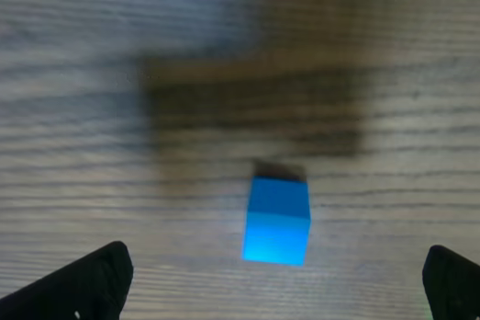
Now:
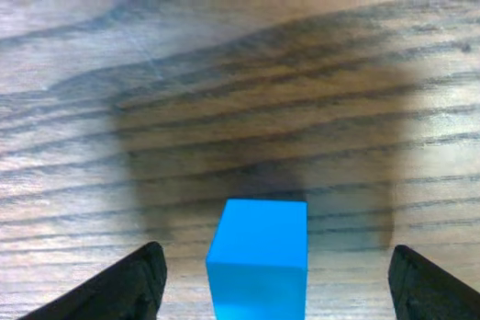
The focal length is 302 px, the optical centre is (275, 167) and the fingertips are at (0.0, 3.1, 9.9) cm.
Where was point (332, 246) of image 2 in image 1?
[322, 216]
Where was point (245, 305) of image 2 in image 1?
[269, 244]
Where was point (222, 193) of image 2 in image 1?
[249, 173]
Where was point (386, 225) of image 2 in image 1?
[360, 203]
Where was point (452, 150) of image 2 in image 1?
[403, 156]
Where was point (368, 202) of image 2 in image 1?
[348, 187]
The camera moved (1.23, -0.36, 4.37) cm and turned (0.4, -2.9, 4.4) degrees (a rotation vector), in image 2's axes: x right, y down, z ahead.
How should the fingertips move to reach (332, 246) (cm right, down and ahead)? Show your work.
Same point in image 1: (322, 216)
Lens distortion: small
With the camera's turn undone = (322, 216) rotated by (-0.4, 2.9, -4.4) degrees = (342, 214)
Parallax in y = 214 - 246 = -32 px
Pixels from centre = 214 - 167 = 47 px
Depth = (focal length * move down - pixels from centre * move ahead) / parallax = (302 * (-0.36) - 47 * 4.37) / (-32) = (-108.72 - 205.39) / (-32) = -314.11 / (-32) = 9.8 cm
Right of the camera = (x - centre x) * depth / focal length = (332 - 275) * 9.8 / 302 = 1.8 cm
Down from the camera = (y - centre y) * depth / focal length = (246 - 167) * 9.8 / 302 = 2.6 cm
Offset = (right, down, depth) - fingertips = (1.8, 2.6, 9.8) - (0.0, 3.1, 9.9) = (1.8, -0.5, -0.1) cm
Is that point where the fingertips would close? yes
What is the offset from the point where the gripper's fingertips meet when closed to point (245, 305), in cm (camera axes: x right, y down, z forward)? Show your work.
Same point in image 1: (269, 244)
Lens distortion: small
With the camera's turn undone = (269, 244) rotated by (-0.4, 2.9, -4.4) degrees = (290, 246)
Parallax in y = 246 - 305 = -59 px
Pixels from centre = 246 - 167 = 79 px
Depth = (focal length * move down - pixels from centre * move ahead) / parallax = (302 * (-0.36) - 79 * 4.37) / (-59) = (-108.72 - 345.23) / (-59) = -453.95 / (-59) = 7.7 cm
Right of the camera = (x - centre x) * depth / focal length = (245 - 275) * 7.7 / 302 = -0.8 cm
Down from the camera = (y - centre y) * depth / focal length = (305 - 167) * 7.7 / 302 = 3.5 cm
Offset = (right, down, depth) - fingertips = (-0.8, 3.5, 7.7) - (0.0, 3.1, 9.9) = (-0.8, 0.4, -2.2) cm
Is that point where the fingertips would close? yes
